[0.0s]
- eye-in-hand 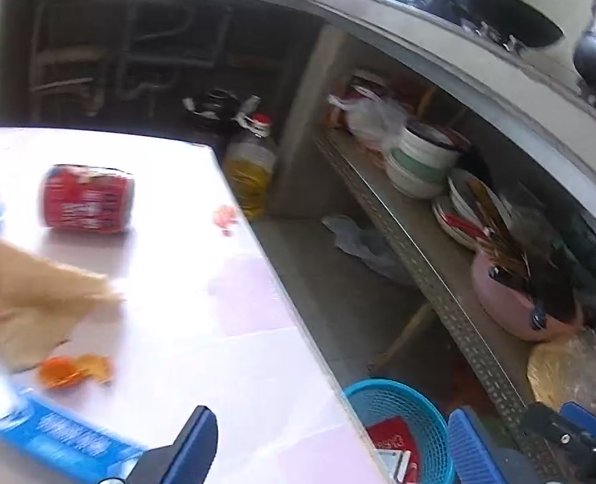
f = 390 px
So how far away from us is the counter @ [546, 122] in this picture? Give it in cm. ~42.5 cm
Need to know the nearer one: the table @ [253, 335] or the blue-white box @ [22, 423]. the blue-white box
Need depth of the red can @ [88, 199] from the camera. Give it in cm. ~32.6 cm
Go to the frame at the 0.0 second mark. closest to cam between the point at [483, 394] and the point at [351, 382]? the point at [483, 394]
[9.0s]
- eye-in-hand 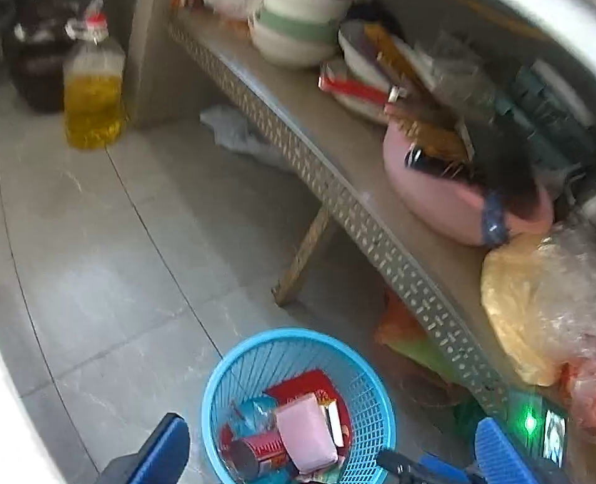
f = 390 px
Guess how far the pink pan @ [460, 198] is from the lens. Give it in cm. ~40.6 cm
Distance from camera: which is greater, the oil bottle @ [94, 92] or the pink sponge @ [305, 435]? the oil bottle
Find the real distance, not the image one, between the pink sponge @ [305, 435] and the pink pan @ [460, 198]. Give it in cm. ~38.8 cm
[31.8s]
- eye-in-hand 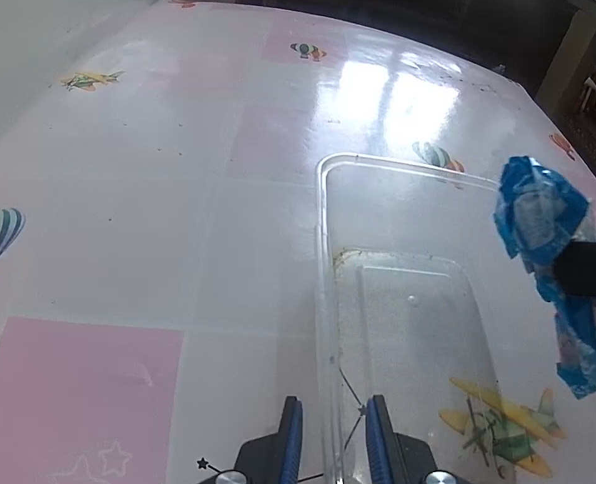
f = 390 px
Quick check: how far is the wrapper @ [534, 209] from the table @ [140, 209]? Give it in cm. ~19.3 cm
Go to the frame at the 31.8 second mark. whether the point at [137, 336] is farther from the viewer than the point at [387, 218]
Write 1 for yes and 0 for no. 0
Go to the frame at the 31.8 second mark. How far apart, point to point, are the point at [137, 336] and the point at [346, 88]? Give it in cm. ~28.5 cm
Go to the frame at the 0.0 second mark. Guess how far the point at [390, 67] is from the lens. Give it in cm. ~105.8 cm
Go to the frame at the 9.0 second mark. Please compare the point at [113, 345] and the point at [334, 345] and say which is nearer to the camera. the point at [334, 345]
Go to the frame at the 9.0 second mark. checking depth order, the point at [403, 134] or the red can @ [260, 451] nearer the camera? the point at [403, 134]
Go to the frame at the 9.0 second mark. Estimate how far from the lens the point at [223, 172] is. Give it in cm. ~97.7 cm
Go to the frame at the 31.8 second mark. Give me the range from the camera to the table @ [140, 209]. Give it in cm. ~20.5 cm
